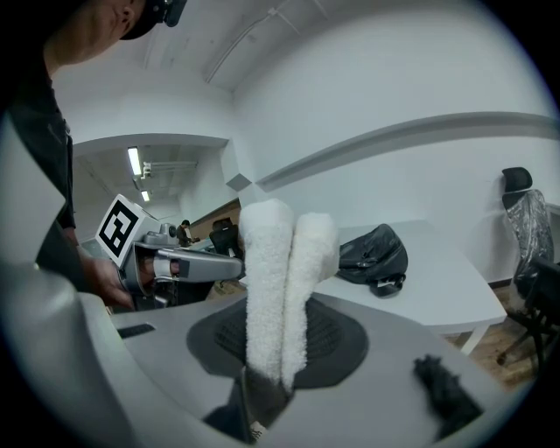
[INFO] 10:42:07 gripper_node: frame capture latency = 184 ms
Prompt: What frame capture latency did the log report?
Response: The log reported a frame capture latency of 184 ms.

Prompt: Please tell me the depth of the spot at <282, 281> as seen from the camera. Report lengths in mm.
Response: 75mm

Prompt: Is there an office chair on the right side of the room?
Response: Yes, there is.

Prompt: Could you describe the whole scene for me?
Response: A fluffy white item stands upright in the foreground, above a grey tabletop with a dark mat-like patch on it. A person in dark clothing is at the left beside a device carrying a black-and-white square marker, and a black bag-like item rests on a white table behind. The room has plain white walls, with an office chair at the right and ceiling lights in the area beyond.

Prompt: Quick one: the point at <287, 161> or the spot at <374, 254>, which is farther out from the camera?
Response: The point at <287, 161>

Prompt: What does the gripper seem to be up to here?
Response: Handling a fluffy white item

